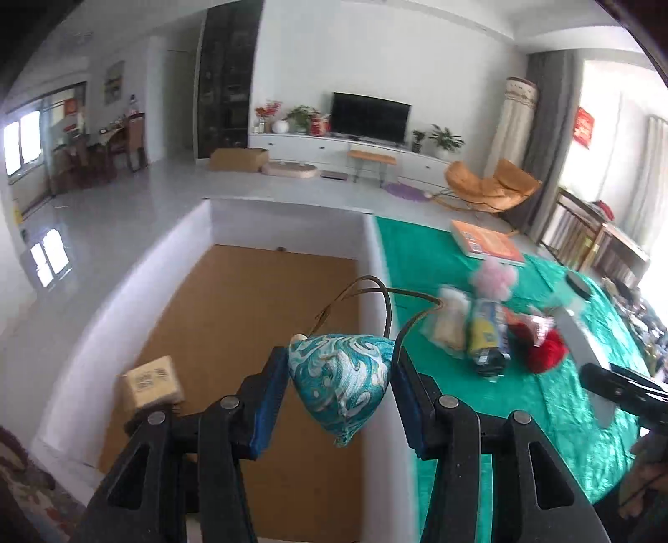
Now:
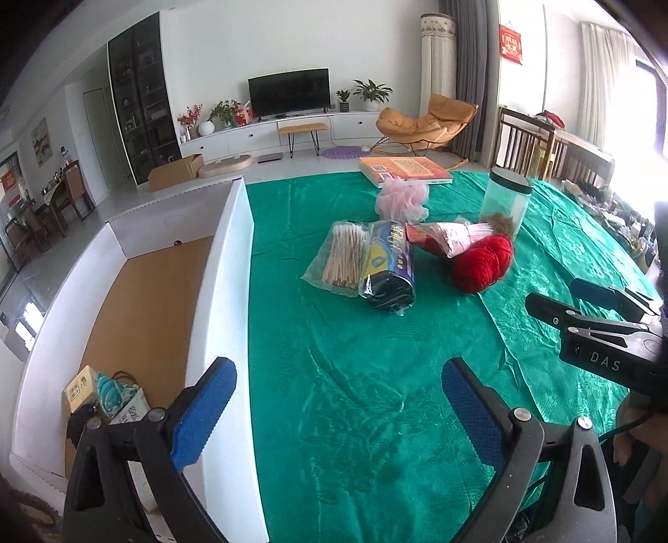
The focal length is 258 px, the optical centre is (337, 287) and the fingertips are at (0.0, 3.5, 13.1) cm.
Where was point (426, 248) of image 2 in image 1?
[513, 330]
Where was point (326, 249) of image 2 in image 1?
[437, 309]
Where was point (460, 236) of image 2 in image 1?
[542, 328]
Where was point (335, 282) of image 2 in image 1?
[445, 342]
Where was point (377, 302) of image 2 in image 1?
[481, 368]
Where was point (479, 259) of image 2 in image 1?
[550, 349]
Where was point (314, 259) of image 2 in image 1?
[426, 315]
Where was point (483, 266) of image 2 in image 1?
[550, 355]
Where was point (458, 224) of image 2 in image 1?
[539, 317]
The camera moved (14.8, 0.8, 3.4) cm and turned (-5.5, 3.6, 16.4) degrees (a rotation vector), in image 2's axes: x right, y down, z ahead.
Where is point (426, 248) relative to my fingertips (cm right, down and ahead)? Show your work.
Same point in image 1: (513, 330)
Lens distortion: too large to triangulate
Depth by eye: about 32.8 cm
Right of the camera: about 11.9 cm
Down from the camera: about -5.2 cm
Offset = (right, down, depth) - fingertips = (11.9, -5.2, 32.8) - (0.0, 3.5, 13.1) = (11.9, -8.7, 19.7) cm
Would closing now pinch that exact spot? no
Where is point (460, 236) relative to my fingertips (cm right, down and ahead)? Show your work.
Same point in image 1: (542, 328)
Lens distortion: too large to triangulate
Depth by eye: about 29.3 cm
Right of the camera: about 15.4 cm
Down from the camera: about -6.4 cm
Offset = (right, down, depth) - fingertips = (15.4, -6.4, 29.3) - (0.0, 3.5, 13.1) = (15.4, -9.9, 16.2) cm
Would closing now pinch that exact spot? no
